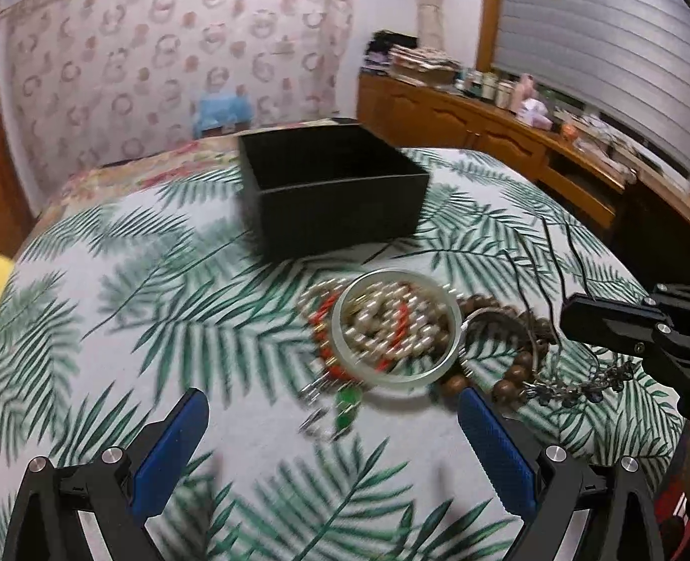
What distance is the spot at (297, 335) from the camera at?
17.2 cm

how far away is the spot at (553, 437) from the spot at (390, 498)
10.4 cm

What is the distance between the camera and the spot at (260, 439)?
12.7 cm

Give me the range from the camera to the spot at (368, 230).
22.7 cm

Which is nearer to the camera, would you say: the spot at (444, 540) or the spot at (354, 113)?
The spot at (444, 540)

What's the 3D distance the spot at (444, 540) to the spot at (260, 439)?
10.0 cm

How far is the spot at (390, 498) from where the picture was taken?
11.2 cm

Checking: how far is the spot at (553, 437) from my camera right now?
13.2 cm

